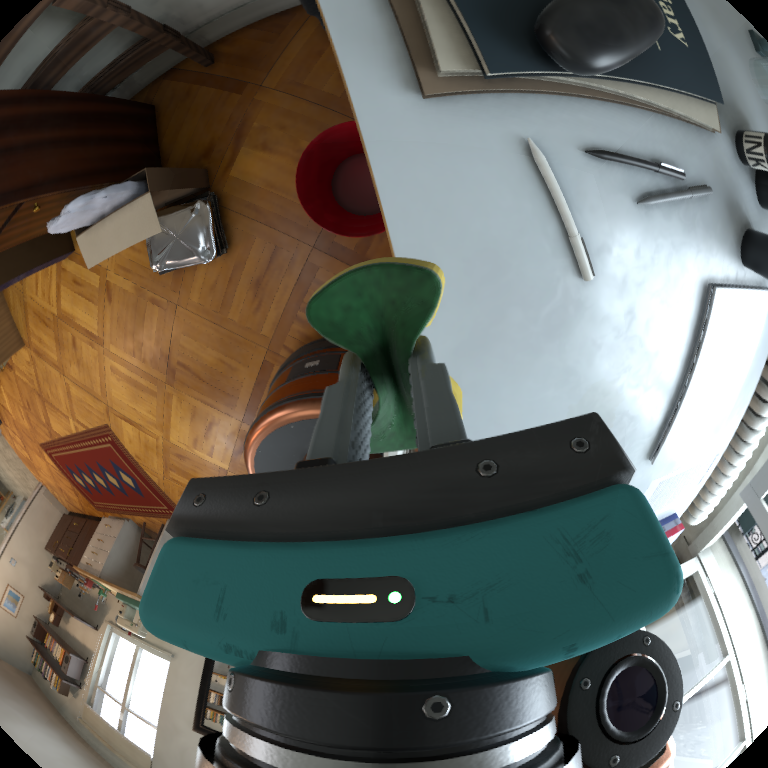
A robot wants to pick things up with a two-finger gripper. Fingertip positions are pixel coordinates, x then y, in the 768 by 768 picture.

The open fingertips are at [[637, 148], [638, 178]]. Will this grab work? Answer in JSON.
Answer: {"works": true}

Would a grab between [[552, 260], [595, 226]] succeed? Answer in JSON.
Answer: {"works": true}

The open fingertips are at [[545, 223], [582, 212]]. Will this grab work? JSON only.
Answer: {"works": true}

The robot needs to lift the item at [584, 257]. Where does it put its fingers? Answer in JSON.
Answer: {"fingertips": [[549, 218], [574, 205]]}

